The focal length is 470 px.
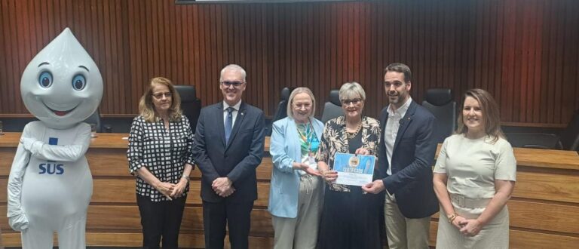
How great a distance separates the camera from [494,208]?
2.05 meters

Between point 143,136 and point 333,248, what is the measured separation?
47.8 inches

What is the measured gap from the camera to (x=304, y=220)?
106 inches

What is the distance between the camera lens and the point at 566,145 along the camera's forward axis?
443 cm

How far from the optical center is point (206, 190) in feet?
8.64

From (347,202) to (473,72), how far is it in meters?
4.24

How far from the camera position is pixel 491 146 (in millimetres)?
2074

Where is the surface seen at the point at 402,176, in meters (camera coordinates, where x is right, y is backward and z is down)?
(0.57, -2.35, 0.26)

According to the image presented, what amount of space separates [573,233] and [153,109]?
265 cm

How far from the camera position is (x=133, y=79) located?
652cm

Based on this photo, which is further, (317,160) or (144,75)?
(144,75)

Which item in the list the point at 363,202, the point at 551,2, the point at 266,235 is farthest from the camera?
the point at 551,2

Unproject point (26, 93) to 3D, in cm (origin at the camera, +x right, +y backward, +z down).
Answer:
(-129, -229, -15)

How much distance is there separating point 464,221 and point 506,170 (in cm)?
30

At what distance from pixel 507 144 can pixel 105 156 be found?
259 cm

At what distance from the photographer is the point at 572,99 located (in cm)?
575

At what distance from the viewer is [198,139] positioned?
2.63 m

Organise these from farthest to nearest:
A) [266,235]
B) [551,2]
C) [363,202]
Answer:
[551,2] → [266,235] → [363,202]

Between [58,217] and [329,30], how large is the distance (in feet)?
15.3

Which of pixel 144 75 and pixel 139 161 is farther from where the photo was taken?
pixel 144 75

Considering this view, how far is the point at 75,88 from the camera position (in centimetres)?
233

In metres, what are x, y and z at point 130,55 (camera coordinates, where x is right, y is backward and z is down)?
(-2.21, -6.46, -0.96)

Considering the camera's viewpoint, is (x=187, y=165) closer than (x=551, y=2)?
Yes
